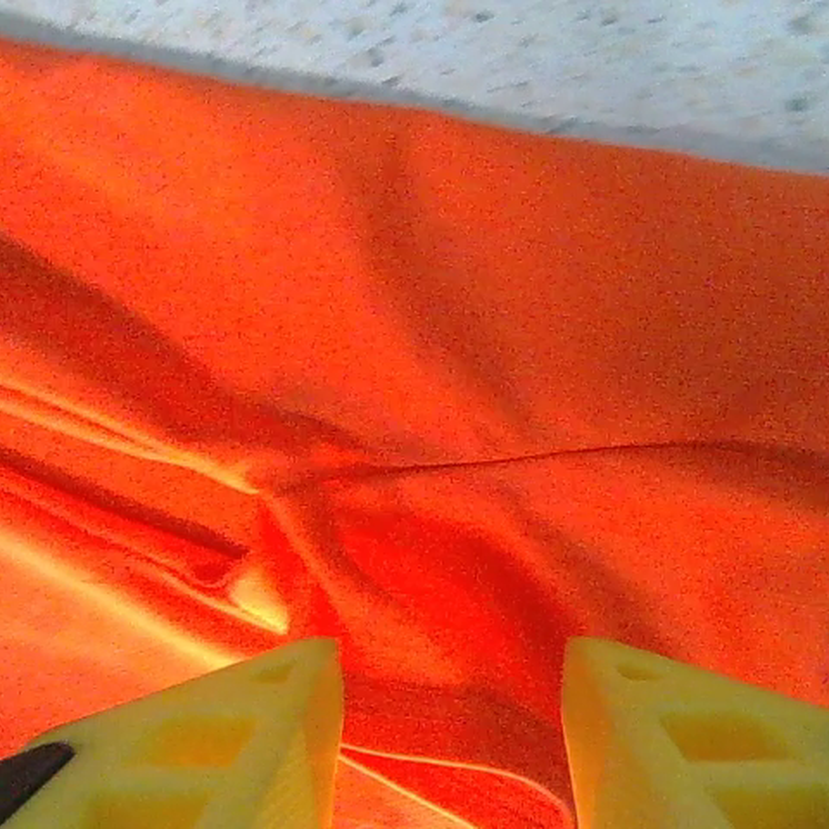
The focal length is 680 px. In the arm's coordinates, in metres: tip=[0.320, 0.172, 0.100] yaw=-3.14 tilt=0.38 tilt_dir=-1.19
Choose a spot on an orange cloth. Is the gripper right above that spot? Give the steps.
Orange cloth: at (259, 370)
Spot straight below the gripper: (496, 521)
Offset right in the image ≈ -0.065 m
Offset up in the image ≈ 0.039 m
Image right, in the arm's axes = (cos(yaw), sin(yaw)) = (cos(-3.14), sin(-3.14)) = (-1.000, -0.002)
Image up, in the arm's axes = (-sin(yaw), cos(yaw)) = (0.002, -1.000)
Move = offset right × image right + offset up × image up = -0.065 × (-1.000, -0.002) + 0.039 × (0.002, -1.000) = (0.065, -0.039) m
New position = tip + move = (0.320, 0.172) + (0.065, -0.039) = (0.385, 0.133) m
Distance to move = √(0.065² + (-0.039)²) = 0.076 m
Lined up (within 0.02 m)? 0.076 ≥ 0.02, so no
